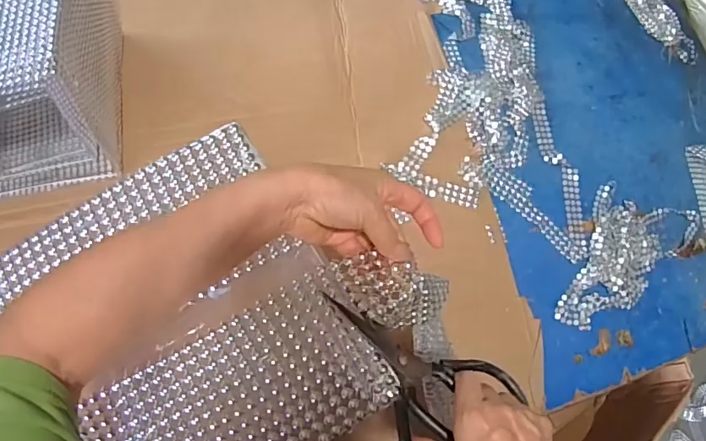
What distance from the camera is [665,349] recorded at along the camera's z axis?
0.668 m

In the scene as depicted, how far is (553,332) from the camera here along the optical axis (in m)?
0.654

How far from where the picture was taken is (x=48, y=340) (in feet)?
0.816

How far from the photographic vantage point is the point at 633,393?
1.145 metres

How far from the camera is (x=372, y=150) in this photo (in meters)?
0.708

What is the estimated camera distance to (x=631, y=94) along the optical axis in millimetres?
788

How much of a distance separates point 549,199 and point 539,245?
74mm

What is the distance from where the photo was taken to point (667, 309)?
68.4cm

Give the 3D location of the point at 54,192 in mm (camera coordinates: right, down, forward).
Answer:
(-402, -35, 619)

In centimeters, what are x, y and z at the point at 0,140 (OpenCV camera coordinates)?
(-50.4, -11.0, 61.4)

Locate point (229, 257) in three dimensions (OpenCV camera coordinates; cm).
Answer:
(-8.0, 2.4, 33.0)

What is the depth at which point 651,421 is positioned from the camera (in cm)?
107.4

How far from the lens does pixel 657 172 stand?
2.466ft
